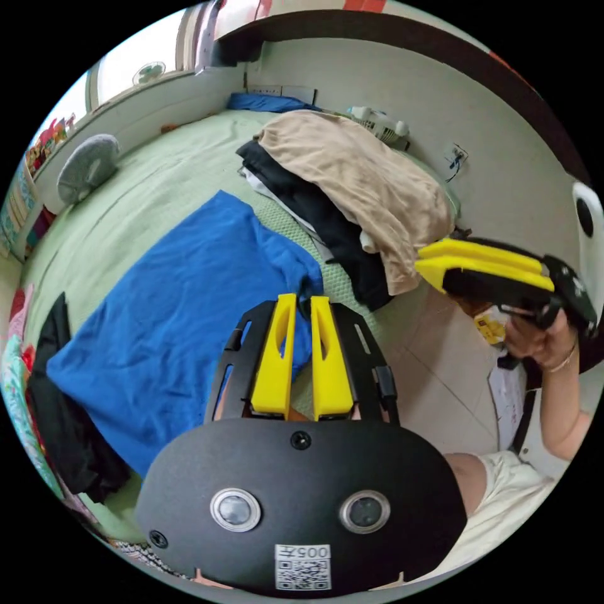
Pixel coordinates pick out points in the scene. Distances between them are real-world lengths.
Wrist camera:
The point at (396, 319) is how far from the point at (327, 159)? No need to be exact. 13 in
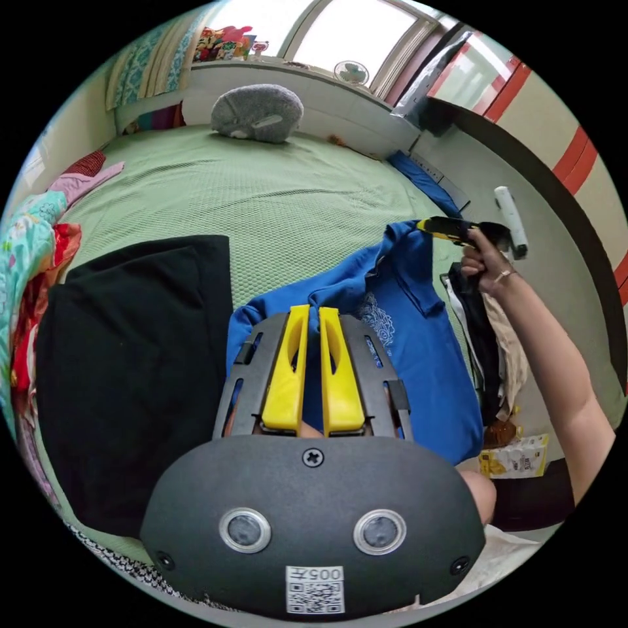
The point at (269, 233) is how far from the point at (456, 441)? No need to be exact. 25 in
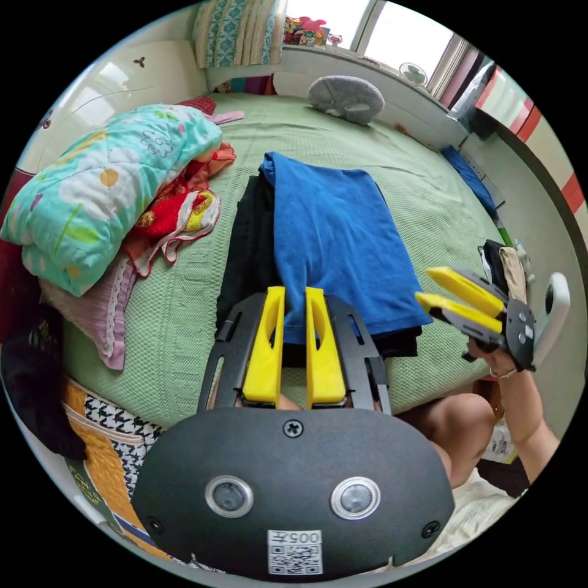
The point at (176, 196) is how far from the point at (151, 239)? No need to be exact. 5 in
